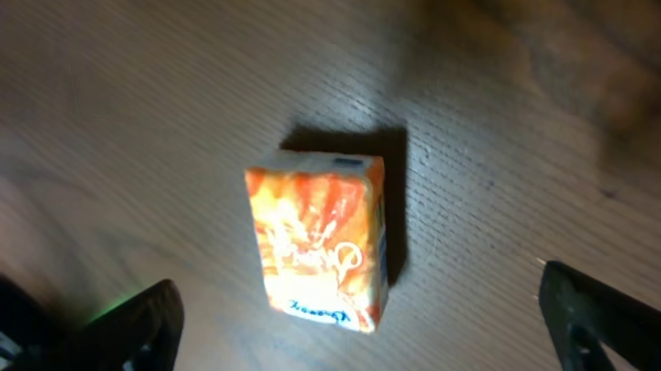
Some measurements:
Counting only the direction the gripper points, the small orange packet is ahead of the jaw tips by 4.2 centimetres.
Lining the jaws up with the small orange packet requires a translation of 1.3 centimetres left and 1.1 centimetres up.
